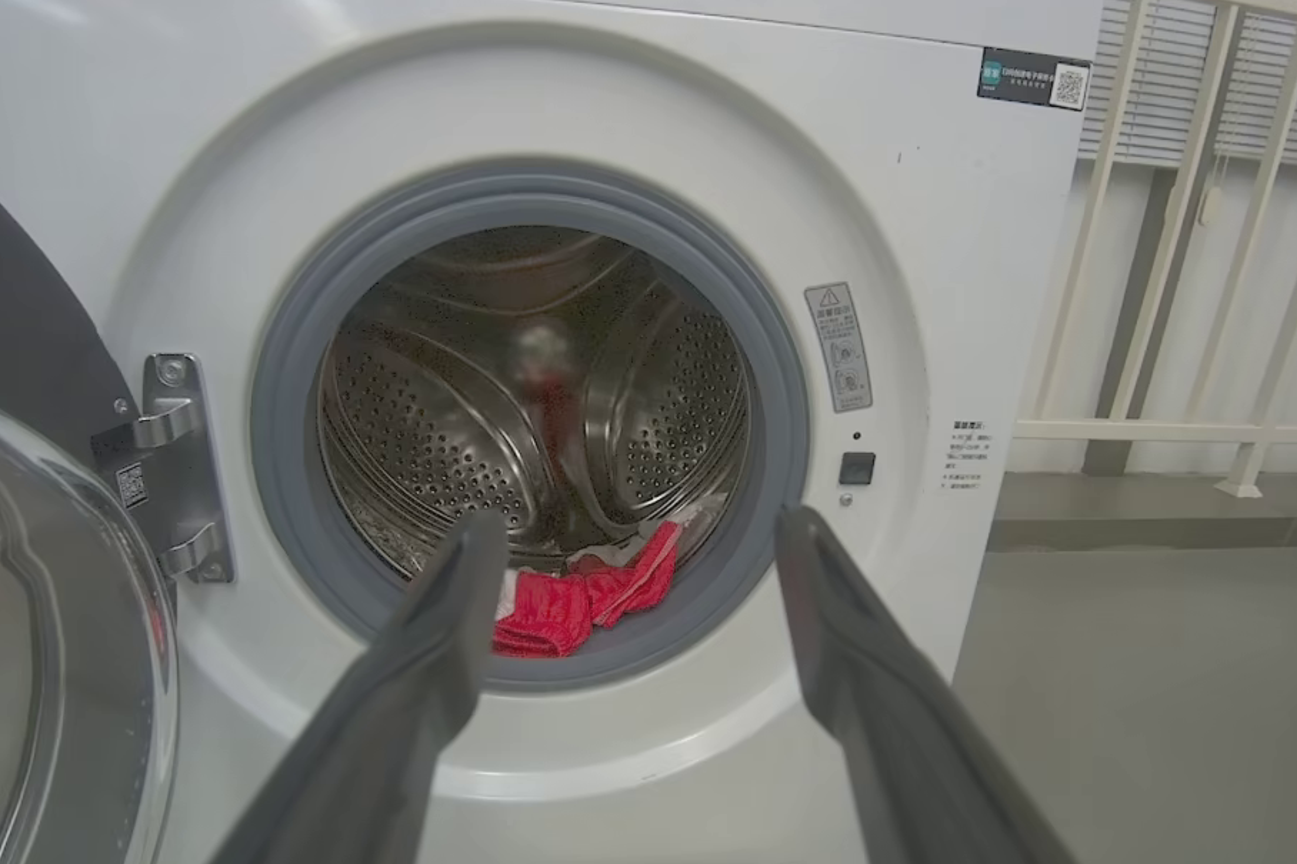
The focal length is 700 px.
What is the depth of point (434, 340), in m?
0.710
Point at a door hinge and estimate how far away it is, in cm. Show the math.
Location: (156, 460)
Edge pixels: (143, 386), (174, 575)
Span in the image = √((174 - 143)² + (575 - 386)²) = 192 px
Real span ≈ 10.2 cm
Depth = focal length · real span / span in the image = 700 · 10.2 / 192 = 37.2 cm
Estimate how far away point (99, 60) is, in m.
0.305
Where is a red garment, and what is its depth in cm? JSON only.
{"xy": [569, 603], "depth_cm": 49.3}
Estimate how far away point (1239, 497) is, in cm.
144.0
